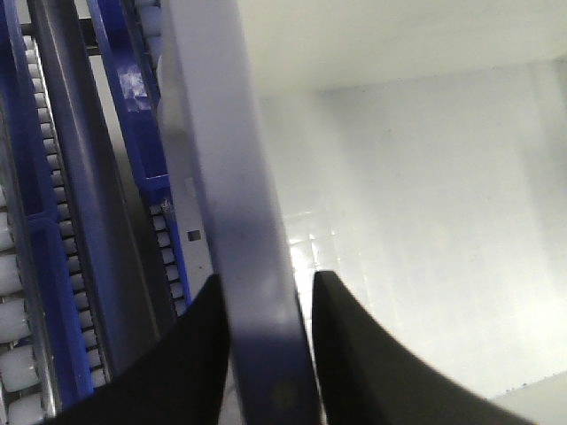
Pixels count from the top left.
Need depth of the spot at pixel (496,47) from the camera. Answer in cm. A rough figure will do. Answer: It's 32 cm away.
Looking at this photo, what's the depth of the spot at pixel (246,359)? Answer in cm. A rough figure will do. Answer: 9 cm or so.
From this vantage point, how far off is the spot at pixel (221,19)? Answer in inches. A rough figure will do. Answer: 4 in from the camera.
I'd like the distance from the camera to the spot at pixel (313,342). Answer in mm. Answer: It's 116 mm away.
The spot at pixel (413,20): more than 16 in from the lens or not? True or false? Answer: False.
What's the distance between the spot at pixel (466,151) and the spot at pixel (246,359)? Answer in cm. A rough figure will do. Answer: 31 cm or so.
